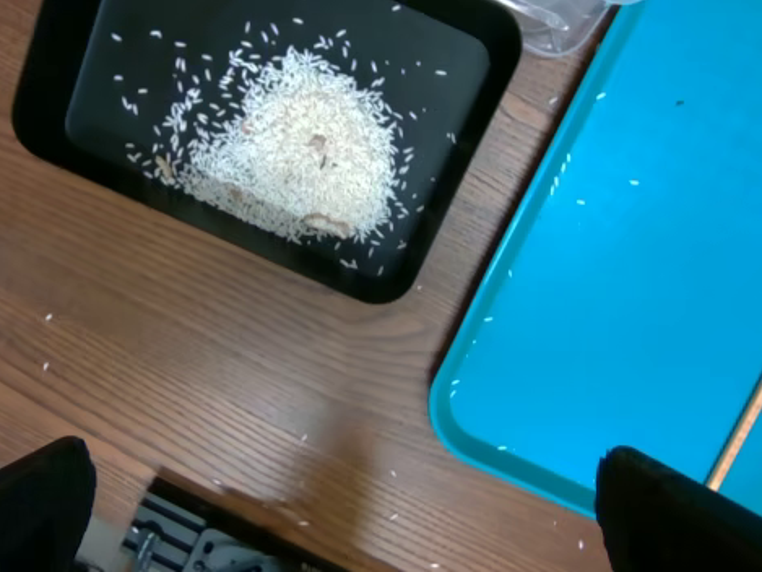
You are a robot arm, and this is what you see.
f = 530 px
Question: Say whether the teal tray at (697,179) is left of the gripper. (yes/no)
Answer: no

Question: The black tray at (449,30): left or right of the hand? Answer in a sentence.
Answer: I'd say right.

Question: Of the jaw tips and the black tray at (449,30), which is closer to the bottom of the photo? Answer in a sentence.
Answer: The jaw tips are nearer the bottom of the photo than the black tray at (449,30).

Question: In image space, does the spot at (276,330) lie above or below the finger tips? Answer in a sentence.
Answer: The spot at (276,330) appears above the finger tips in the picture.

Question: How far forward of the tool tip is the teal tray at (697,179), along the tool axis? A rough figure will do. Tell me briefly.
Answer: Approx. 0.26 metres.

